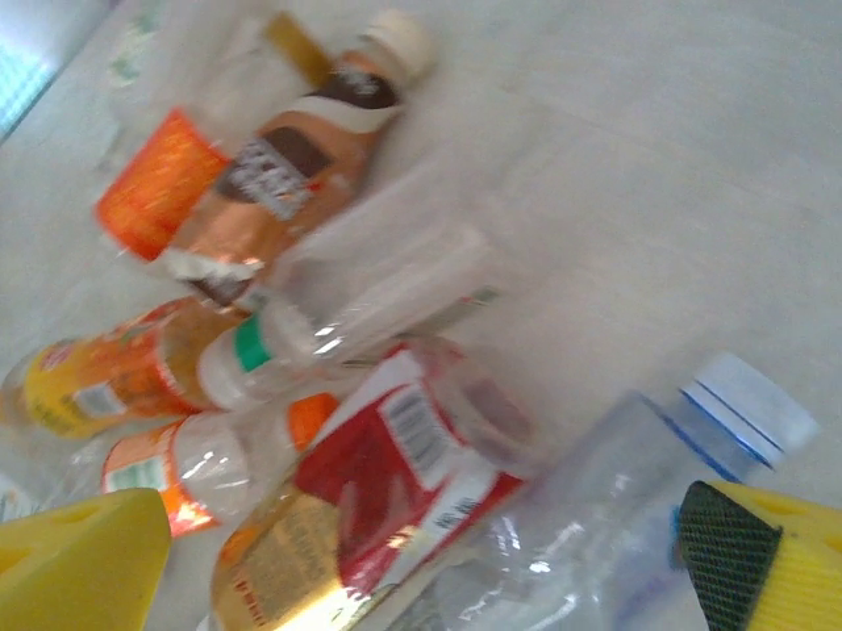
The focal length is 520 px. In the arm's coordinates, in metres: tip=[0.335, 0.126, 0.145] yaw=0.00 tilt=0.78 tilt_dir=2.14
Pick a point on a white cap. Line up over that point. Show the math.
White cap: at (392, 29)
Going straight down, the gripper lands at: (572, 454)
Offset right in the image ≈ -0.062 m
Offset up in the image ≈ 0.191 m
Image right, in the arm's axes = (cos(yaw), sin(yaw)) = (cos(0.00), sin(0.00)) = (1.000, 0.000)
Image up, in the arm's axes = (-sin(yaw), cos(yaw)) = (0.000, 1.000)
Move = offset right * image right + offset up * image up = -0.062 * (1.000, 0.000) + 0.191 * (0.000, 1.000) = (-0.062, 0.191) m
New position = tip + move = (0.335, 0.126) + (-0.062, 0.191) = (0.273, 0.317) m
Distance to move = sqrt((-0.062)^2 + 0.191^2) = 0.201 m
Lined up before the move (within 0.02 m)? 0.201 >= 0.02, so no
